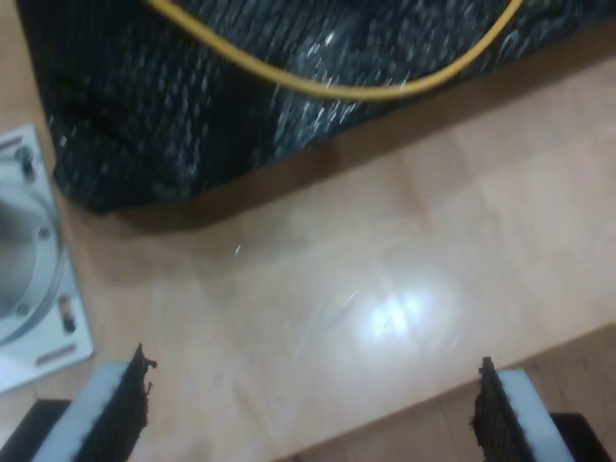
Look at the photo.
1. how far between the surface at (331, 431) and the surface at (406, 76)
245 mm
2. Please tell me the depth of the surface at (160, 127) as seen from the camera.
378 mm
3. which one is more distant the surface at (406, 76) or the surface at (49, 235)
The surface at (49, 235)
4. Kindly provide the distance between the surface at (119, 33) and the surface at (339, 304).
238 mm
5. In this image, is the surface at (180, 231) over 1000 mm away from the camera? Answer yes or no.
No
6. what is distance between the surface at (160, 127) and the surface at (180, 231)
93 mm
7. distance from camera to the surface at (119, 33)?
386 mm
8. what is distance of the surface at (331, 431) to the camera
410 mm
